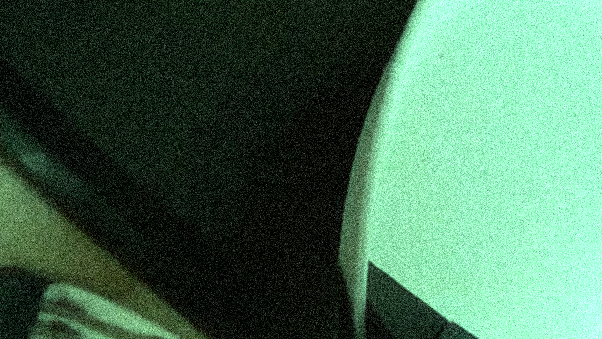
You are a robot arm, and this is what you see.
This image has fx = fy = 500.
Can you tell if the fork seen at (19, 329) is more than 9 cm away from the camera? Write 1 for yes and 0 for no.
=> 1
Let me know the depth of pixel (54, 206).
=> 13.8 cm
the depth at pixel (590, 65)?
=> 16.5 cm
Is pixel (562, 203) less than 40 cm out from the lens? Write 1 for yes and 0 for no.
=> 1
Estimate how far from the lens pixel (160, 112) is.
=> 15.4 cm
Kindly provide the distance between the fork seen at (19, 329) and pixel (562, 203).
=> 16.2 cm
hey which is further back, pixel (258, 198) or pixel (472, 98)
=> Pixel (258, 198)
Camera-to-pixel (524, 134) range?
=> 14.8 cm
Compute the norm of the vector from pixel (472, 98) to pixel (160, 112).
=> 9.1 cm
